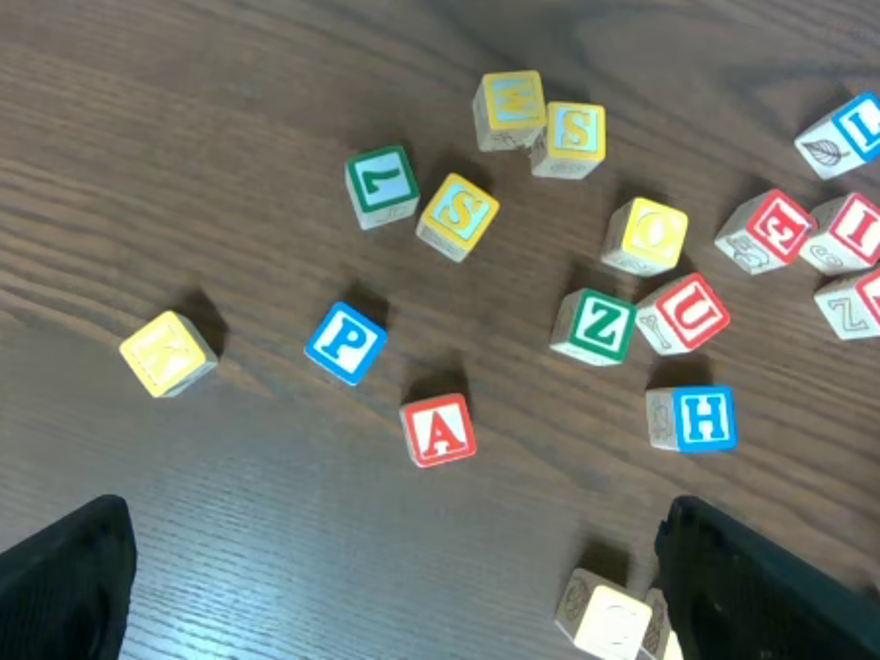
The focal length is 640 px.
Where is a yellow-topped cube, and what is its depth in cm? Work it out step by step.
Pixel: (511, 108)
Edge pixels: (506, 72), (513, 149)
Apparent size = sqrt((513 - 506)^2 + (149 - 72)^2) = 77 px
Real size ≈ 4.0 cm
Depth = focal length * real size / apparent size = 640 * 4.0 / 77 = 33.2 cm
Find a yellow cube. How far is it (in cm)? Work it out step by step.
Pixel: (458, 215)
Edge pixels: (436, 249), (477, 187)
Apparent size = sqrt((477 - 436)^2 + (249 - 187)^2) = 74 px
Real size ≈ 3.7 cm
Depth = focal length * real size / apparent size = 640 * 3.7 / 74 = 32.0 cm
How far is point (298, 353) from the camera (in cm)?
33.0
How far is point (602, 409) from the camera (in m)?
0.336
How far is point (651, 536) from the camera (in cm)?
32.9
